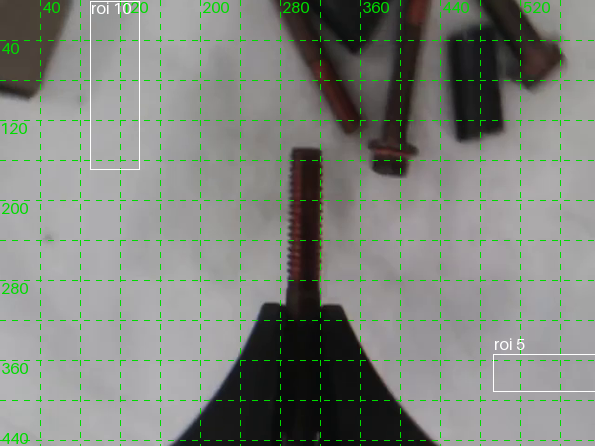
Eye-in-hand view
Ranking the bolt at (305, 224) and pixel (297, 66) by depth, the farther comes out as pixel (297, 66).
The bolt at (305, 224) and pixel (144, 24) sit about 0.13 m from each other.
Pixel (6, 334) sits 0.20 m from the camera.
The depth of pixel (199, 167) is 0.19 m.
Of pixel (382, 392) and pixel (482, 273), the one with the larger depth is pixel (482, 273).
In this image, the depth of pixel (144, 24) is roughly 0.18 m.
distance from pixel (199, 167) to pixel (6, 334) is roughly 0.11 m
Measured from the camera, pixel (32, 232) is 0.20 m away.
